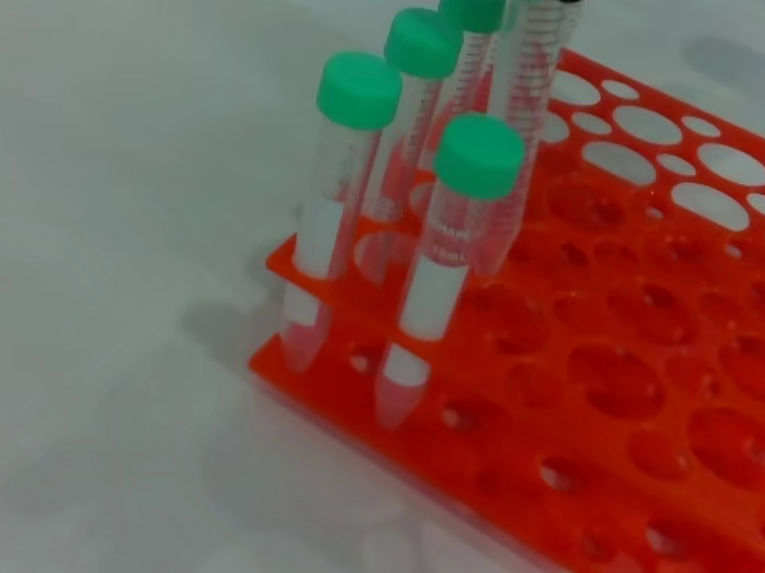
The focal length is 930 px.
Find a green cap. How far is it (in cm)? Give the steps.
Location: (478, 157)
Opposite edges: (441, 144), (518, 170)
Apparent span = sqrt((518 - 441)**2 + (170 - 144)**2) = 81 px
True span ~ 1.9 cm
Depth = focal length * true span / apparent span = 930 * 1.9 / 81 = 21.8 cm
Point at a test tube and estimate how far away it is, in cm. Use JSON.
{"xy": [360, 91], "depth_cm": 22.6}
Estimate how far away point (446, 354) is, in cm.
25.7
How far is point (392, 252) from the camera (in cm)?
28.3
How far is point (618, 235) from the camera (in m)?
0.318
